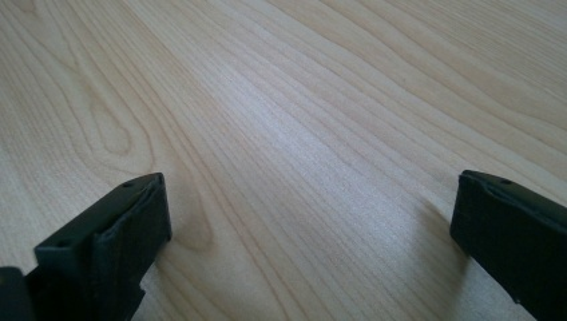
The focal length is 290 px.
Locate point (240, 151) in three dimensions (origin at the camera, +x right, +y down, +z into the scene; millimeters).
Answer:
(-16, -3, 109)

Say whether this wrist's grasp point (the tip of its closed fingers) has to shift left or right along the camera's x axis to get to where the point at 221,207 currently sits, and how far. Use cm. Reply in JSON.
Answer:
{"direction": "left", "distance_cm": 3.0}

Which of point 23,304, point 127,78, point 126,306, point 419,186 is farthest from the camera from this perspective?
point 127,78

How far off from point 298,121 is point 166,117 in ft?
0.174

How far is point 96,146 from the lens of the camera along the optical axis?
4.35 inches

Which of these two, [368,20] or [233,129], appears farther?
[368,20]

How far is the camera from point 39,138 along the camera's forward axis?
4.43 inches

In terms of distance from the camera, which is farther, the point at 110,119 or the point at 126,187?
the point at 110,119

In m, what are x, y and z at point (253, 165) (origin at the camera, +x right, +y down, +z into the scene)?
(-0.011, 0.002, 0.107)

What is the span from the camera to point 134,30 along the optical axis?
140 mm

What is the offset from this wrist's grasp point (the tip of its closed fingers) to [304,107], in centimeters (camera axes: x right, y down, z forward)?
(0.0, -2.8, 0.6)

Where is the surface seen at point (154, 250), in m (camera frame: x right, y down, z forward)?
(-0.033, 0.023, 0.075)

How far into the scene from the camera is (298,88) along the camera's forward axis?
0.123 meters

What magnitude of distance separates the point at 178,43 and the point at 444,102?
0.121 meters

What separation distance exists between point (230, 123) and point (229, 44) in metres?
0.044

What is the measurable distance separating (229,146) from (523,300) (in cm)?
9.4

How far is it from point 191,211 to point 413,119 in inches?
3.59

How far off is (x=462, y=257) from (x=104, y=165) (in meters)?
0.127

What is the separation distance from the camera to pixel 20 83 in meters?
0.125

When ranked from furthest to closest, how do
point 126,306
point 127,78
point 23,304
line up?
point 127,78
point 126,306
point 23,304

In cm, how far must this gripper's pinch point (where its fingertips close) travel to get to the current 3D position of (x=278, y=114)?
2.7

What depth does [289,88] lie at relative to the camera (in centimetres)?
12.3

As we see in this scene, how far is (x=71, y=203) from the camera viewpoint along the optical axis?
10.0 cm

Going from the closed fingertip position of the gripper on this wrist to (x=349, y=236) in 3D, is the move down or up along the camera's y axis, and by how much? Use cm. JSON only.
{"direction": "down", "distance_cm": 1.8}

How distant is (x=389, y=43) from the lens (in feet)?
0.444

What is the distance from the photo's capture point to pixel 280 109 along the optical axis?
118 millimetres

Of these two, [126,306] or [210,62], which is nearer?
[126,306]
